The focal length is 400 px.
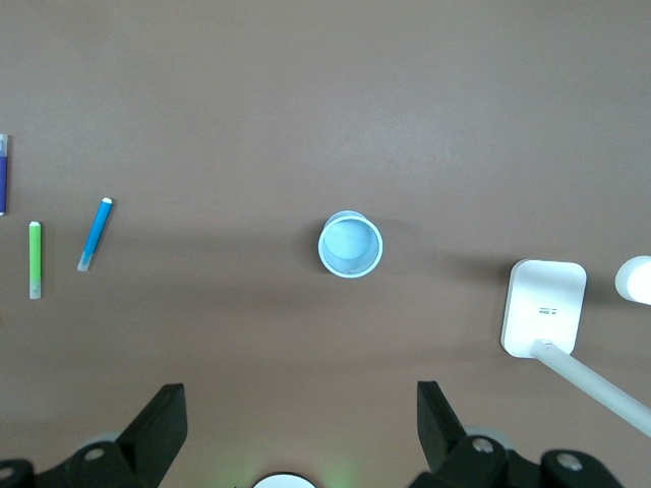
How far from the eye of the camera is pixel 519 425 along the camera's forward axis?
0.70 metres

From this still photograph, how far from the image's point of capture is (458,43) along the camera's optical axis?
60.0cm

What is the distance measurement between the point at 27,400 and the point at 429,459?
84.3 cm

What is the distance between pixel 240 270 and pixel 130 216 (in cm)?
20.3

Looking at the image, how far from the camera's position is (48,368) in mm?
698

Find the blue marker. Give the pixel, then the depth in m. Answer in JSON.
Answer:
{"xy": [97, 234], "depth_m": 0.646}

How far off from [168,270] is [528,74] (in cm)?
66.1

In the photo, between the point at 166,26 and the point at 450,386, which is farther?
the point at 450,386

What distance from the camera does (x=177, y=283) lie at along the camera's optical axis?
2.193ft

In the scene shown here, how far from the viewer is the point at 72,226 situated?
655 millimetres

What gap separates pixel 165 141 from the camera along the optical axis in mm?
631

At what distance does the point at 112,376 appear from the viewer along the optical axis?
0.70m

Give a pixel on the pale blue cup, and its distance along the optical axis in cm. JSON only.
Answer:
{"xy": [351, 244], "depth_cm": 64.6}

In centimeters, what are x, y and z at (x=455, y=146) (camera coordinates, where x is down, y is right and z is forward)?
(-15.7, 20.3, 62.6)

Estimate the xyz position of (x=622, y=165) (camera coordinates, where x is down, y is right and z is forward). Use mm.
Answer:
(-129, 472, 626)

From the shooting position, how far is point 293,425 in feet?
2.32

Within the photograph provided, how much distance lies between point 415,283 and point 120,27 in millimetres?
619

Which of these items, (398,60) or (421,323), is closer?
(398,60)
